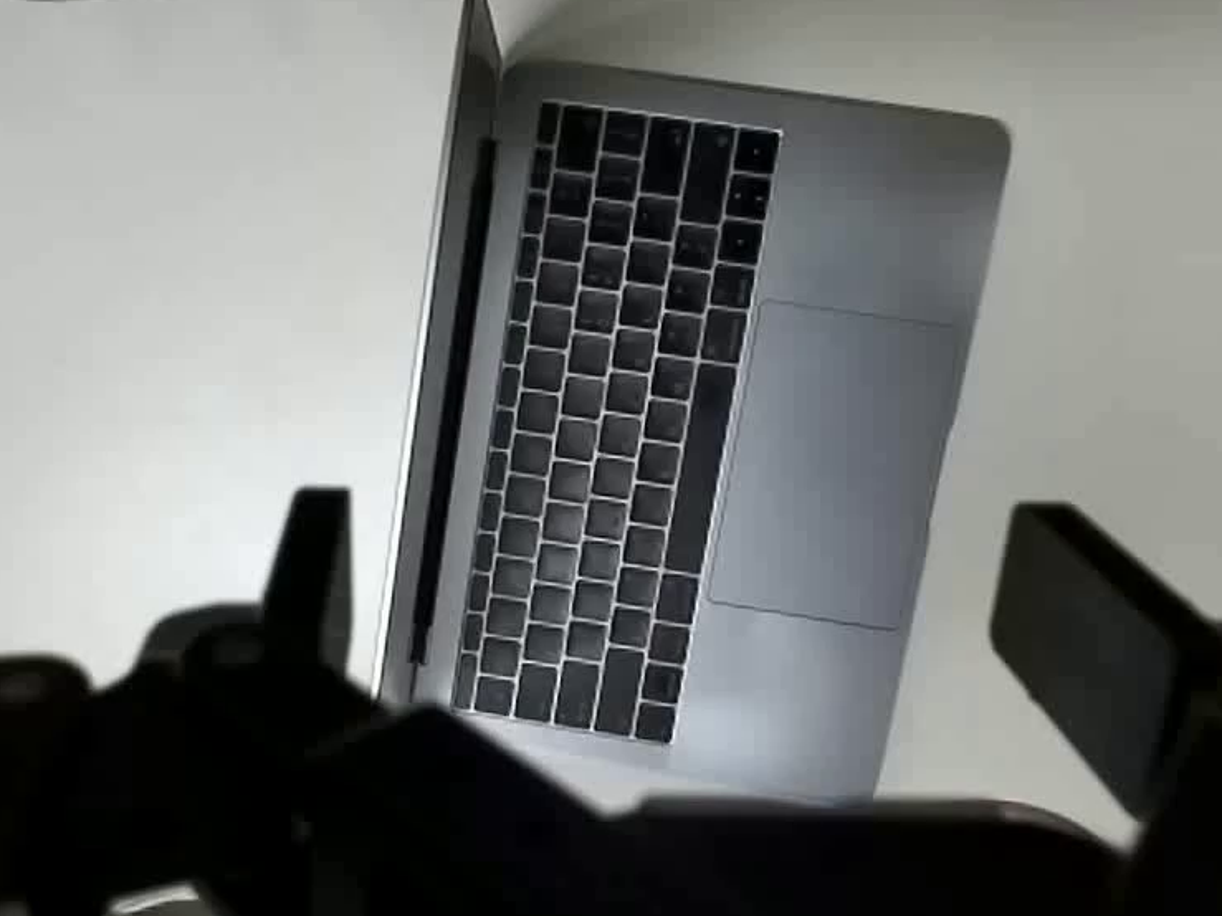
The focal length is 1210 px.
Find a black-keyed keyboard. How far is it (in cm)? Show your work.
Location: (652, 186)
Endpoints: (565, 726), (661, 117)
Apparent size = √((661 − 565)² + (726 − 117)²) = 617 px
True size ≈ 27.7 cm
Distance = focal length × true size / apparent size = 1210 × 27.7 / 617 = 54.3 cm
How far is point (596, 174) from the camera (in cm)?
51.9
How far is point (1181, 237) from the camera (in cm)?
51.0
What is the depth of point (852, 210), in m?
0.52
